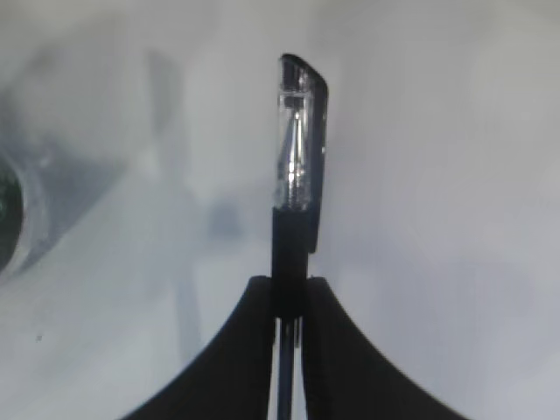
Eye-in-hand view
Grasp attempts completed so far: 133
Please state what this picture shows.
The picture shows a dark gripper holding a slim black and clear pen-like object above a pale, blurred surface.
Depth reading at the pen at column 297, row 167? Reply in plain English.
Looks like 10.5 cm.
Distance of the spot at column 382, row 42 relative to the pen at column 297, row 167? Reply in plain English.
That's roughly 15.6 cm.
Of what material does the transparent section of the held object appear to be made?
It appears to be made of clear plastic.
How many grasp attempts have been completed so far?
A total of 133 grasp attempts have been completed so far.
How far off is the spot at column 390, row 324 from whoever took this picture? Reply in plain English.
Looks like 21.3 cm.
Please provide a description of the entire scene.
A slender pen-like object with a black clip and a clear, shiny section is held upright by dark gripper fingers at the bottom of the image. Behind it is a pale, blurred surface with soft bluish shadows. At the left edge, a partly visible round object with a dark interior and a light rim casts a grey shadow.
